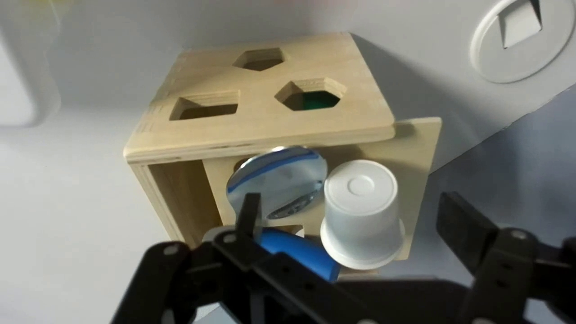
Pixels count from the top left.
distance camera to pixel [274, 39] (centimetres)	28.0
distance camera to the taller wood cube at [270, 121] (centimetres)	18.0
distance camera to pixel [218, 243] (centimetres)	11.2
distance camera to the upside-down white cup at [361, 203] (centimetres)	16.8
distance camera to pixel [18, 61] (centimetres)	15.0
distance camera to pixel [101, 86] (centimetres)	29.8
